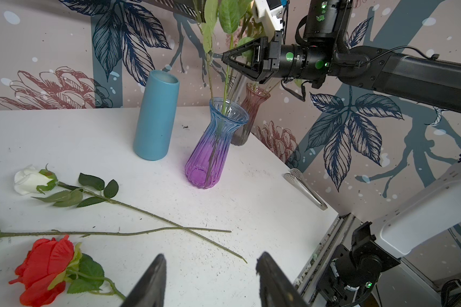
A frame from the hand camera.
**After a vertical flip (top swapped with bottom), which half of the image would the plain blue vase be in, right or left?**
Left.

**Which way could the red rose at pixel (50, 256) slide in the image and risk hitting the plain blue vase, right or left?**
Right.

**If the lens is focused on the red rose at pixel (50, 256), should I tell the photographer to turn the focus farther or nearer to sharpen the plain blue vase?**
Farther.

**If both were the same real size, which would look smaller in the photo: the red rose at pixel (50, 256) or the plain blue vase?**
The plain blue vase.

